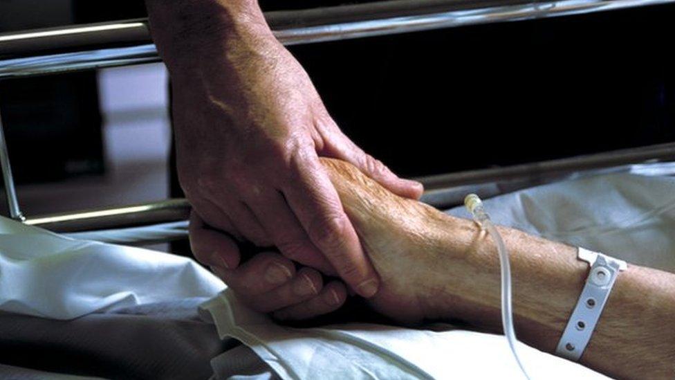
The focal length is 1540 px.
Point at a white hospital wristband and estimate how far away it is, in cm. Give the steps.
Pixel: (588, 302)
Edges: (568, 358), (606, 255)
Size in the image = sqrt((606 - 568)^2 + (358 - 255)^2) = 110 px
Actual size: about 6.3 cm
Distance from the camera = focal length * actual size / size in the image = 1540 * 6.3 / 110 = 88.2 cm
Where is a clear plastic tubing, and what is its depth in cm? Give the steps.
Pixel: (505, 271)
Edges: (476, 195), (526, 378)
Size in the image = sqrt((526 - 476)^2 + (378 - 195)^2) = 190 px
Actual size: about 10.7 cm
Distance from the camera = focal length * actual size / size in the image = 1540 * 10.7 / 190 = 86.7 cm
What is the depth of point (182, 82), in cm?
92.2
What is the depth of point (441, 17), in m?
1.009
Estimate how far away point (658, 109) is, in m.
1.207
